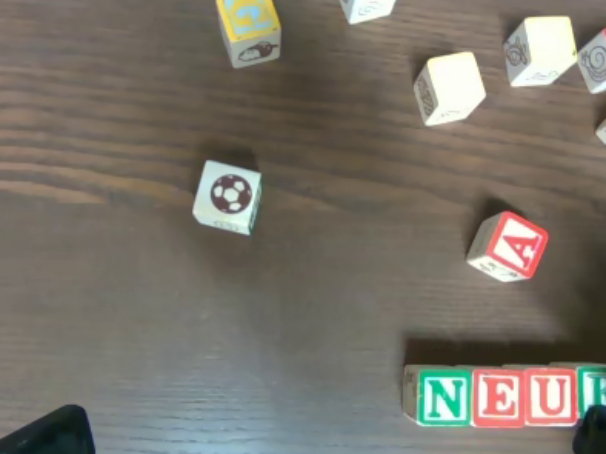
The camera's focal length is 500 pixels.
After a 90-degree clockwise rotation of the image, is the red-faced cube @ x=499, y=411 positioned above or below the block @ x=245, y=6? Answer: below
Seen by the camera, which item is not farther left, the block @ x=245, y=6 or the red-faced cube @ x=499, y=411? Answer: the red-faced cube
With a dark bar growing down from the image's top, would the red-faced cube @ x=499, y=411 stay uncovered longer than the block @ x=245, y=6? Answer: yes
